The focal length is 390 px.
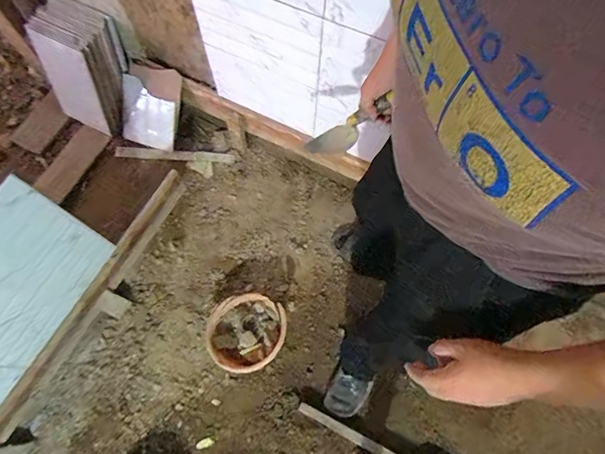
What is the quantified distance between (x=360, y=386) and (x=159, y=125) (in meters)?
1.282

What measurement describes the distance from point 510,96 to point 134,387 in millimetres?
1462

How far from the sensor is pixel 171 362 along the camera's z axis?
1383 mm

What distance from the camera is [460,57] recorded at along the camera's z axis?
0.814ft

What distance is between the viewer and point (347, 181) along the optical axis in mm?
1601

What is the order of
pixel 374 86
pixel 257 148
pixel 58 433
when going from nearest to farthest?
pixel 374 86, pixel 58 433, pixel 257 148

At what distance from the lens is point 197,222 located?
5.074 feet

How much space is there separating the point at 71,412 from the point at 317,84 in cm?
134.2

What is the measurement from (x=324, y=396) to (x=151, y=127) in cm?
124.6

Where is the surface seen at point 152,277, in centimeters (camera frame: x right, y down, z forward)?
(-57.0, 19.1, 144.8)

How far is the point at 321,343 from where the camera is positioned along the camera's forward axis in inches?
54.74

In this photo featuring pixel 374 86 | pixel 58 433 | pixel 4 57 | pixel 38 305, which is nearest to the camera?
pixel 374 86

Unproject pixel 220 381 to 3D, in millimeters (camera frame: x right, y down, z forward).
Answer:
(-290, 535, 1365)

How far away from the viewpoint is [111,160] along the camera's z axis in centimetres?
154.1

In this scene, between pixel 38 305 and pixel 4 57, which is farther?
pixel 4 57

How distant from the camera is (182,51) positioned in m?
1.308

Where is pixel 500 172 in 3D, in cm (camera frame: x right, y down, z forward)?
(12.1, -3.4, 24.6)

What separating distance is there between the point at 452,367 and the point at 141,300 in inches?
47.08

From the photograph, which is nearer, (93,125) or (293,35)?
(293,35)

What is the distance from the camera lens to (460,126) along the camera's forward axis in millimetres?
266

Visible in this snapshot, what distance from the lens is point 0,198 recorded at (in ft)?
2.430

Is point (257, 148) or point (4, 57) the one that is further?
point (4, 57)

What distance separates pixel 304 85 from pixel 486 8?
97.9 cm
